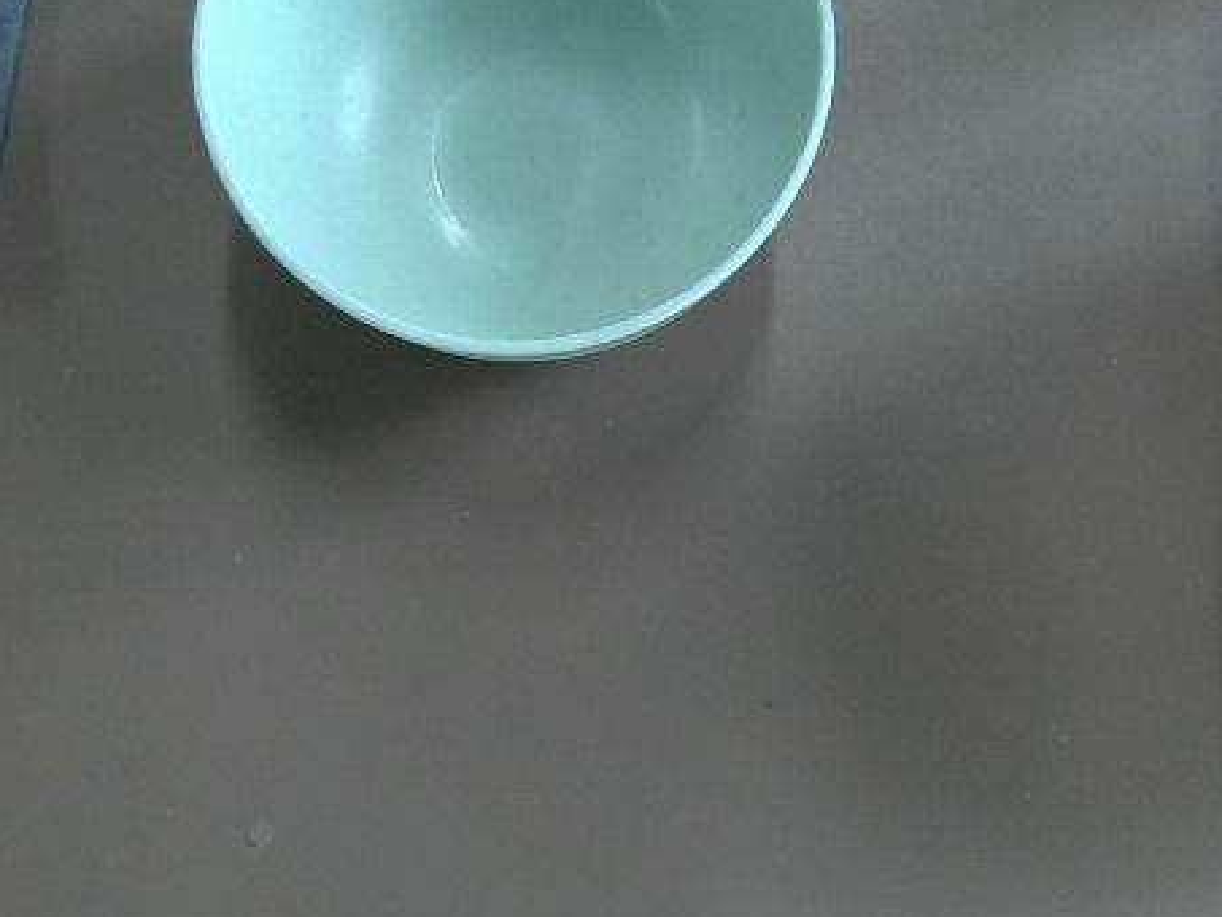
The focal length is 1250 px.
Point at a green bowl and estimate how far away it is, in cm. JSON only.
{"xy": [508, 125], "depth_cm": 31.0}
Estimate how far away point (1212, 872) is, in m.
0.30
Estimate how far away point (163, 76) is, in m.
0.32
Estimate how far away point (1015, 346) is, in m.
0.31
